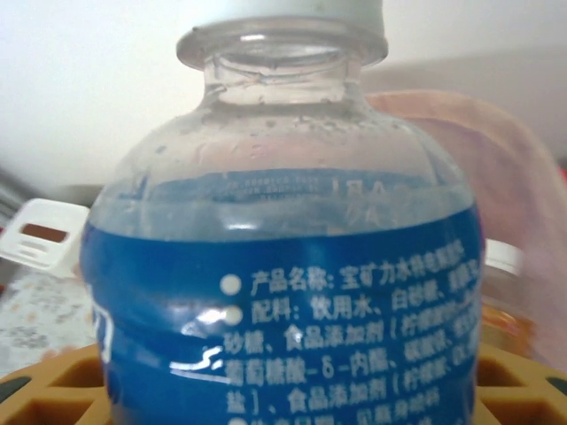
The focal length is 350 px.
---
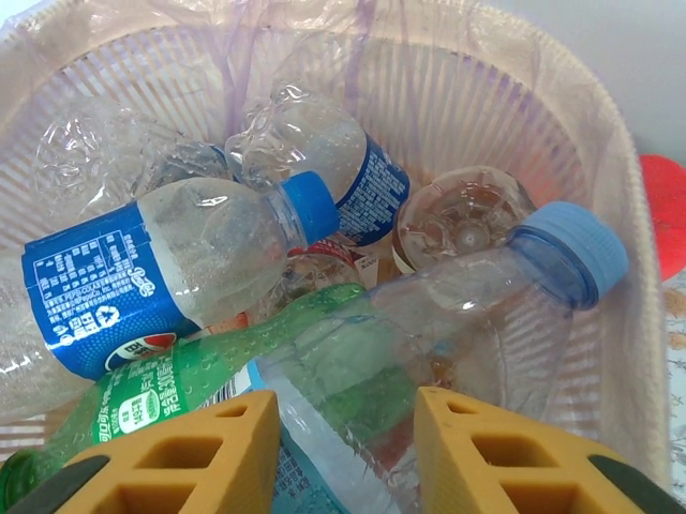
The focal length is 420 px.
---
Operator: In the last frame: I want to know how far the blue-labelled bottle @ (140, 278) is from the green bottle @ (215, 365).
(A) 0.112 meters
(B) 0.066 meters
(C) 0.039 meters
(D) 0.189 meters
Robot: C
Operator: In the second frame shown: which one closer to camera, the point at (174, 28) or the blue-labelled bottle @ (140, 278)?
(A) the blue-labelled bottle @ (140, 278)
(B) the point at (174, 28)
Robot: A
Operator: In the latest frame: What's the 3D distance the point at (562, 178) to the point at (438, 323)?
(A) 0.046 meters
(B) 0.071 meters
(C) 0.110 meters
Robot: B
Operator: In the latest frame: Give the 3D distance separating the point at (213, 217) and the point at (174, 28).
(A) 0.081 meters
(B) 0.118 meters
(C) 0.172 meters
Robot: B
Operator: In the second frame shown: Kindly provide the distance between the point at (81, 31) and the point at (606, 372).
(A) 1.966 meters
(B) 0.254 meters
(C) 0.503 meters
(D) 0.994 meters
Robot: B
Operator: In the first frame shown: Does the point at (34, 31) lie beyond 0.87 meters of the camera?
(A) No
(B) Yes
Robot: A
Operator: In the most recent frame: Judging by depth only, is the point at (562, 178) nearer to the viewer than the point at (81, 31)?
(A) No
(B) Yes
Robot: B
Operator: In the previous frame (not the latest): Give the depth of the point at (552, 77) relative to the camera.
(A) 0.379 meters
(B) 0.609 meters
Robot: A
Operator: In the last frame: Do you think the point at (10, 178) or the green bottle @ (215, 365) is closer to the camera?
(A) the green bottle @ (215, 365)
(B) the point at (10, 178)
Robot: A
